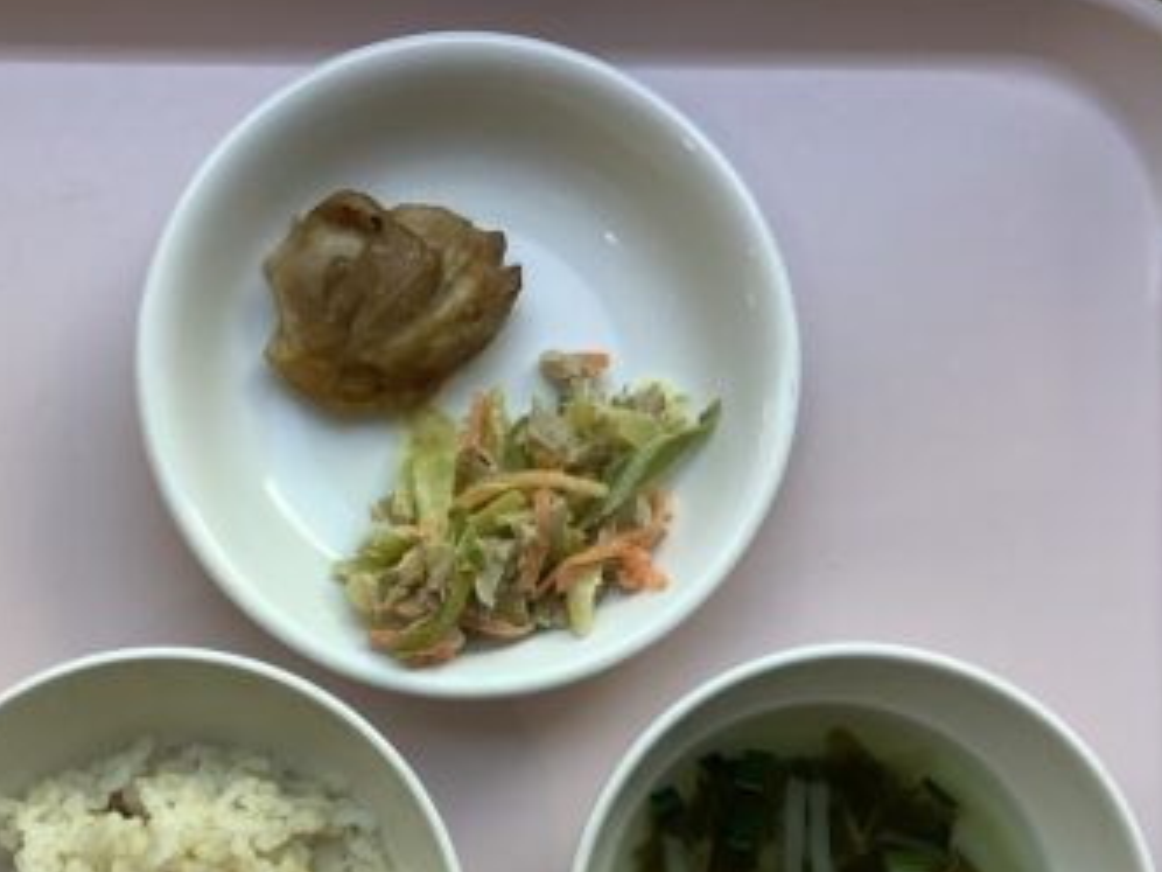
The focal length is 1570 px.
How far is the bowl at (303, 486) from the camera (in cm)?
35.8
